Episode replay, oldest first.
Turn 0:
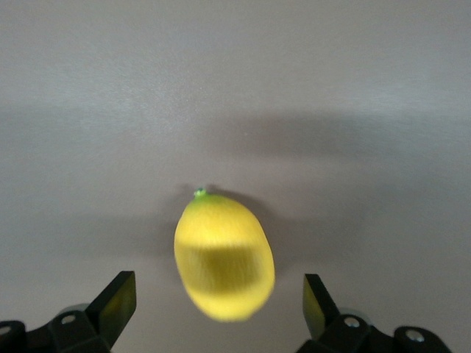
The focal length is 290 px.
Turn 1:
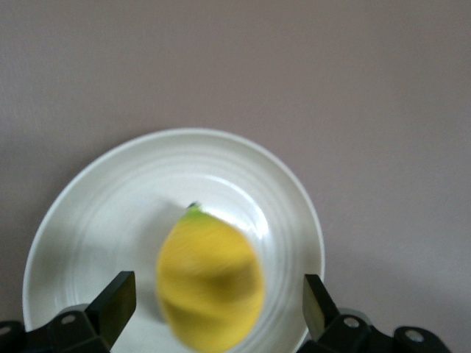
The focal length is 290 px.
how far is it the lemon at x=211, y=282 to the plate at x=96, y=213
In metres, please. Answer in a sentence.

They're about 0.087 m apart.

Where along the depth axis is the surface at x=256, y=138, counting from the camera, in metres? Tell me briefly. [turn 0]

Looks like 0.220 m.

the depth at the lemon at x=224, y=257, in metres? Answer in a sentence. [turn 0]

I'd estimate 0.182 m.

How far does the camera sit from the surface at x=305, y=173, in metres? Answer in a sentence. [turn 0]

It's about 0.227 m away.

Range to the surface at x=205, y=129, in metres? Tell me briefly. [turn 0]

Approximately 0.217 m.

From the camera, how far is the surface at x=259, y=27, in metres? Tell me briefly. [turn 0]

Looks like 0.203 m.

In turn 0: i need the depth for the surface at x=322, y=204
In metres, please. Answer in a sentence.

It's 0.233 m away.

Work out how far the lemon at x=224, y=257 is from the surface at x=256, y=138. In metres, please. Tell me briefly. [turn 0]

About 0.092 m.

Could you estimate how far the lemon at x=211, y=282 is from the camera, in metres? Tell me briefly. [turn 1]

Looks like 0.176 m.

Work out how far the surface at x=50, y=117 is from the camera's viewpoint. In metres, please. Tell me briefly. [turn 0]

Depth: 0.212 m.

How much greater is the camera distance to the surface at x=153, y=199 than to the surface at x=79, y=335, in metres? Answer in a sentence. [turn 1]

The surface at x=153, y=199 sits 0.107 m further back.

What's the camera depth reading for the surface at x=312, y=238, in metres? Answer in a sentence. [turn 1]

It's 0.235 m away.

